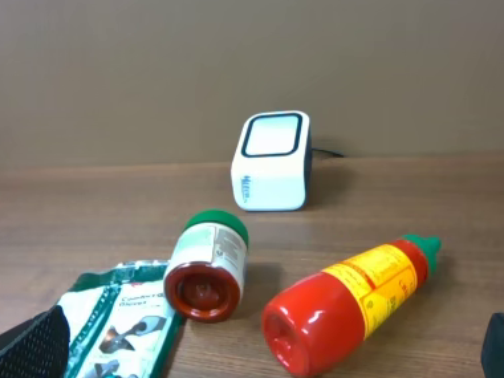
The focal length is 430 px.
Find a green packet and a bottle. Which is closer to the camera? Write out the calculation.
Green packet: at (125, 322), depth ≈ 35.7 cm
Bottle: at (322, 316), depth ≈ 27.6 cm
Depths: 27.6 < 35.7
Closer: bottle
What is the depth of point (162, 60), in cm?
63.7
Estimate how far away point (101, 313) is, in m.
0.373
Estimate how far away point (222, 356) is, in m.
0.330
